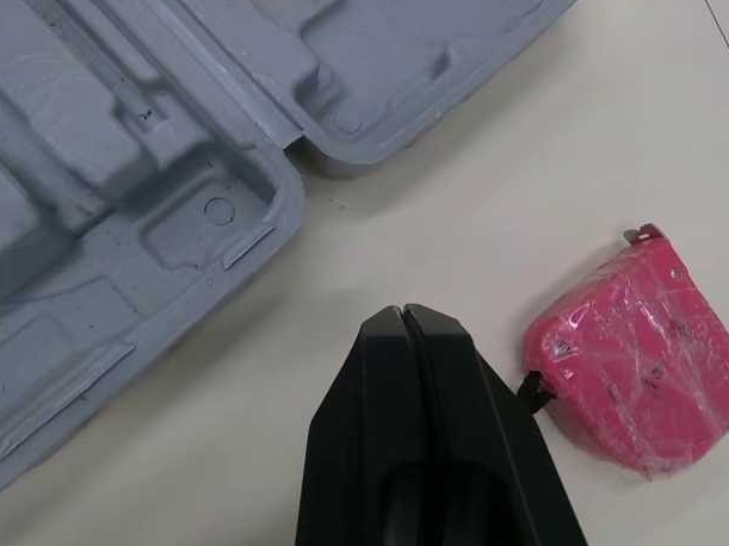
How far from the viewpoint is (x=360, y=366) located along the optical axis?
2.80 inches

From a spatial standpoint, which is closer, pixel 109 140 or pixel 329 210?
pixel 109 140

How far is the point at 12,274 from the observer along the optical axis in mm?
113

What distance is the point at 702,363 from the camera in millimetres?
139

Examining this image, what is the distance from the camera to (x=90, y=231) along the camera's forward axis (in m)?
0.12

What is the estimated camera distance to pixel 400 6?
152mm

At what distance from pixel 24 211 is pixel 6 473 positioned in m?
0.06

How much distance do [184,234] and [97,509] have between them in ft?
0.24

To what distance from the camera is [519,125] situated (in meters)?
0.16

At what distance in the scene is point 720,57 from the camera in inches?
7.38

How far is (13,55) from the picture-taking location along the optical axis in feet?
0.36

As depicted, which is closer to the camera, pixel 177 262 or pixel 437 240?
pixel 177 262

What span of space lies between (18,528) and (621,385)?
0.533ft

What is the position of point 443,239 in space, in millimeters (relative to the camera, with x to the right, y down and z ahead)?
(25, -11, 147)

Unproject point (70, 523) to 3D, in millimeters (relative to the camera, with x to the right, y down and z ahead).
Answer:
(-73, 63, 116)

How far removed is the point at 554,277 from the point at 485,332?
32mm

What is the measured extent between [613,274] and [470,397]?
98 millimetres

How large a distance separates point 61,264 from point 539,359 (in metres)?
0.13

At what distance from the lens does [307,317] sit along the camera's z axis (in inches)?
5.27

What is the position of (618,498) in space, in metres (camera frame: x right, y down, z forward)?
(0.081, 0.072, 0.147)

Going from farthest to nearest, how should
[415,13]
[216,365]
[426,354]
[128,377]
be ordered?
1. [415,13]
2. [216,365]
3. [128,377]
4. [426,354]

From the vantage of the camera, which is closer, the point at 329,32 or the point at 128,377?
the point at 128,377

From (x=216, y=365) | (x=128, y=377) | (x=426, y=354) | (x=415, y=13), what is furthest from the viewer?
(x=415, y=13)
